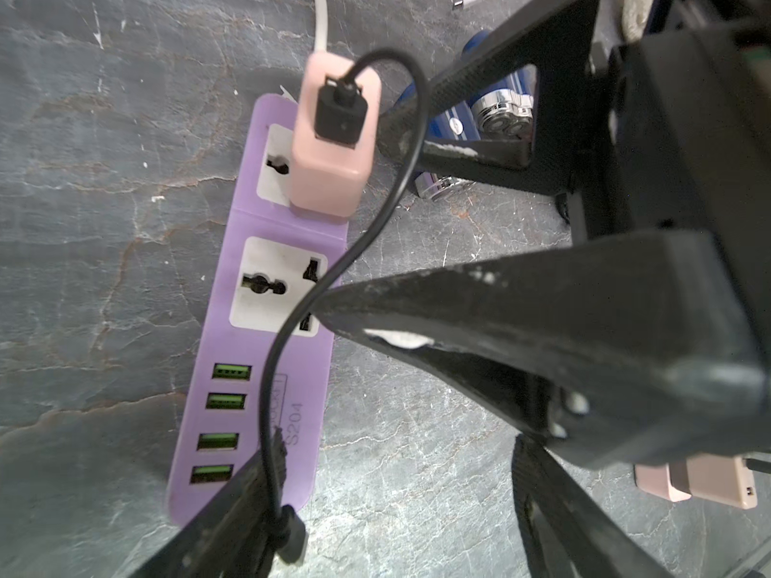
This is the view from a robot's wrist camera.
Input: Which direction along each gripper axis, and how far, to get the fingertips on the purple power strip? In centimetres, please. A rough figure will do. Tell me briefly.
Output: To get to the purple power strip: 7cm left, 0cm up and 5cm forward.
